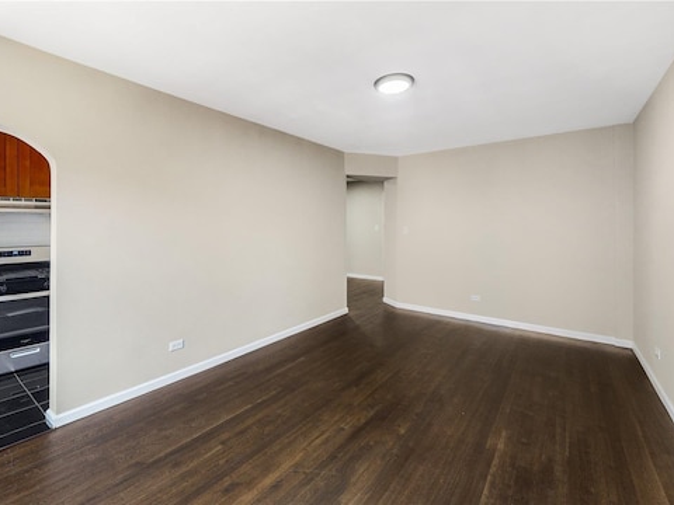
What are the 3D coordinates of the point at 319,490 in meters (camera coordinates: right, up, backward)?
(-0.10, -1.27, -1.79)

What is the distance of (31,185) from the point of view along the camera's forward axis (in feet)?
9.77

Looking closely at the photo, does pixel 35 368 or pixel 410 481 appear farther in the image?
pixel 35 368

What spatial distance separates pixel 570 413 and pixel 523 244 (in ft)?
8.54

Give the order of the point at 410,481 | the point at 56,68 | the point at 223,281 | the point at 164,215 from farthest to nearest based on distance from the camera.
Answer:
the point at 223,281 > the point at 164,215 > the point at 56,68 > the point at 410,481

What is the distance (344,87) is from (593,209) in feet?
11.3

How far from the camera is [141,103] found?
106 inches

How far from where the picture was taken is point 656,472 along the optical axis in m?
2.02

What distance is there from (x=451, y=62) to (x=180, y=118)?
2.32 meters

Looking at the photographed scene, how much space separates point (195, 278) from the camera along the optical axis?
126 inches

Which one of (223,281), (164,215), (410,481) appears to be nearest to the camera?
(410,481)

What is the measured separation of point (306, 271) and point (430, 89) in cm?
271

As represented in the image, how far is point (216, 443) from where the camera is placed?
2160 millimetres

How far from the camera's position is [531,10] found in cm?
191

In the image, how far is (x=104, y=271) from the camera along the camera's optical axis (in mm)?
2512

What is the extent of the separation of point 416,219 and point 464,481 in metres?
4.18

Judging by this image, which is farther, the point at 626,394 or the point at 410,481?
the point at 626,394

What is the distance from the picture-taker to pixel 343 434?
2.30 meters

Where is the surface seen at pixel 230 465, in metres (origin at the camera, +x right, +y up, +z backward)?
(-0.64, -1.27, -1.97)

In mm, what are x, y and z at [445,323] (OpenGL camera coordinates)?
(1559, -1027, -4964)

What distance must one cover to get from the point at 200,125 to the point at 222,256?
1.30 metres

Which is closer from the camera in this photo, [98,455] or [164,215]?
[98,455]

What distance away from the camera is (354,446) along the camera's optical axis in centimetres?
217
